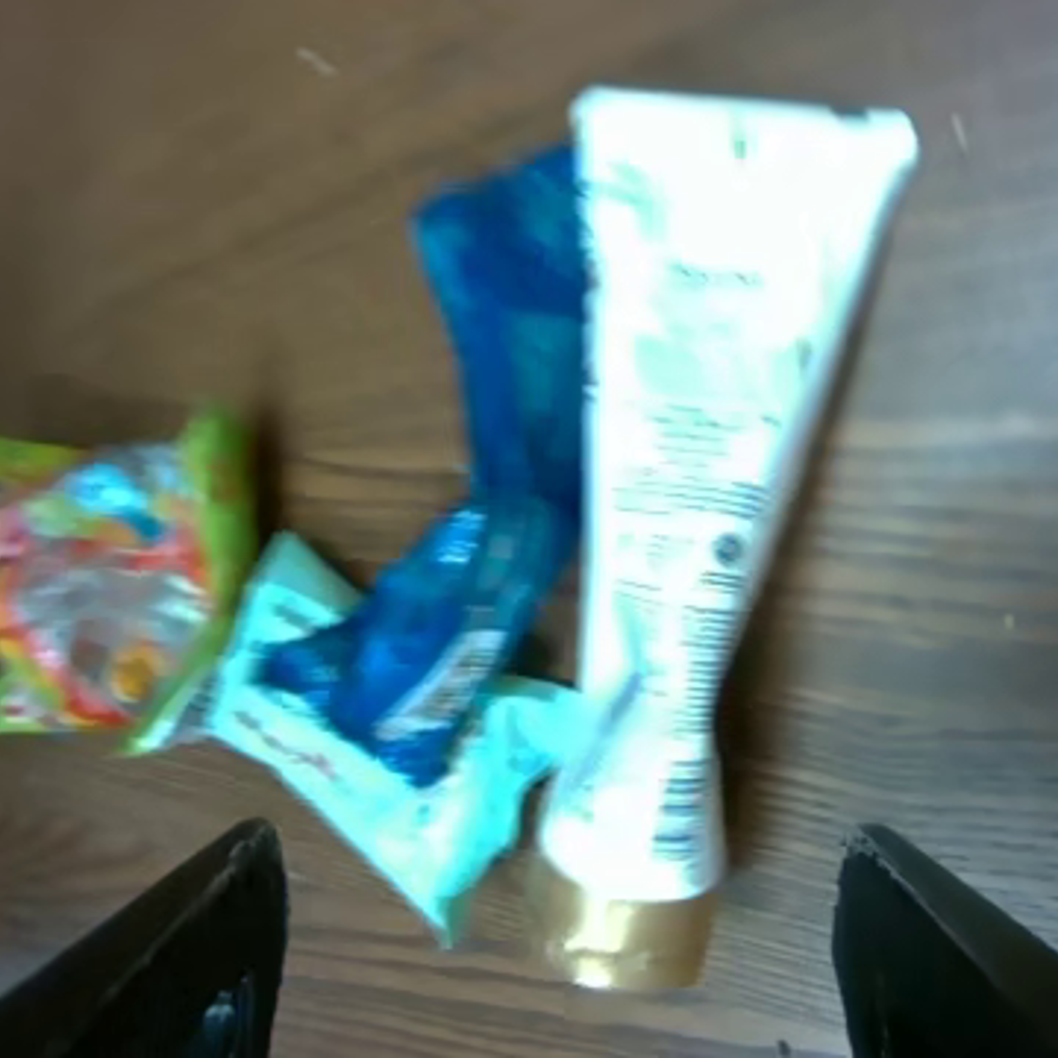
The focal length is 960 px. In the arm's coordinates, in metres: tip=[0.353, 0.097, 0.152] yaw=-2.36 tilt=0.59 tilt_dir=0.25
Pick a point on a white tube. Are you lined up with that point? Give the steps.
White tube: at (745, 189)
Spot straight below the gripper: (892, 584)
Error right in the image ≈ -0.034 m
Error up in the image ≈ 0.094 m
Image right, in the arm's axes = (cos(yaw), sin(yaw)) = (cos(-2.36), sin(-2.36)) = (-0.710, -0.704)
Image up, in the arm's axes = (-sin(yaw), cos(yaw)) = (0.704, -0.710)
Move = error right · image right + error up · image up = -0.034 · (-0.710, -0.704) + 0.094 · (0.704, -0.710) = (0.090, -0.043) m
Goal = tip + move = (0.353, 0.097) + (0.090, -0.043) = (0.443, 0.054) m
Distance to move = √(0.090² + (-0.043)²) = 0.100 m
Lined up (within 0.02 m)? 0.100 ≥ 0.02, so no
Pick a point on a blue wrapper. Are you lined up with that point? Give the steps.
Blue wrapper: at (392, 671)
Spot straight below the gripper: (892, 584)
Error right in the image ≈ -0.114 m
Error up in the image ≈ -0.026 m
Image right, in the arm's axes = (cos(yaw), sin(yaw)) = (cos(-2.36), sin(-2.36)) = (-0.710, -0.704)
Image up, in the arm's axes = (-sin(yaw), cos(yaw)) = (0.704, -0.710)
Move = error right · image right + error up · image up = -0.114 · (-0.710, -0.704) + (-0.026) · (0.704, -0.710) = (0.063, 0.099) m
Goal = tip + move = (0.353, 0.097) + (0.063, 0.099) = (0.416, 0.196) m
Distance to move = √(0.063² + 0.099²) = 0.117 m
Lined up (within 0.02 m)? 0.117 ≥ 0.02, so no
